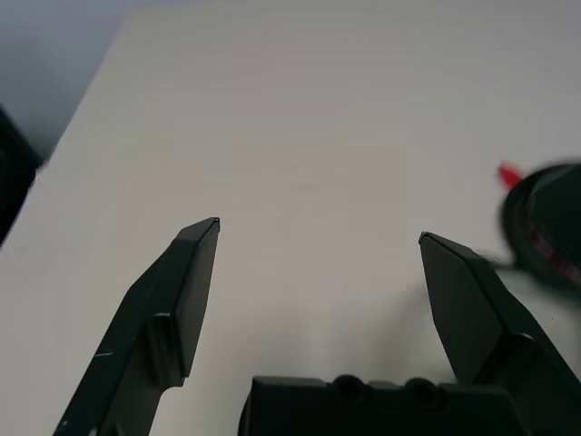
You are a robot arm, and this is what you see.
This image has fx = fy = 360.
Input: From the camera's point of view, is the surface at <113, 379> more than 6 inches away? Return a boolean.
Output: False
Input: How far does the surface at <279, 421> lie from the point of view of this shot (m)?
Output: Somewhere near 0.055 metres.
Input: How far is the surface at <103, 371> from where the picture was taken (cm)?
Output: The surface at <103, 371> sits about 6.4 centimetres away.
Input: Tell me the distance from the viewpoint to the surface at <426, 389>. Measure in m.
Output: About 0.061 metres from the camera.
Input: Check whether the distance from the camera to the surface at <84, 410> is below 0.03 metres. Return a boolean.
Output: False
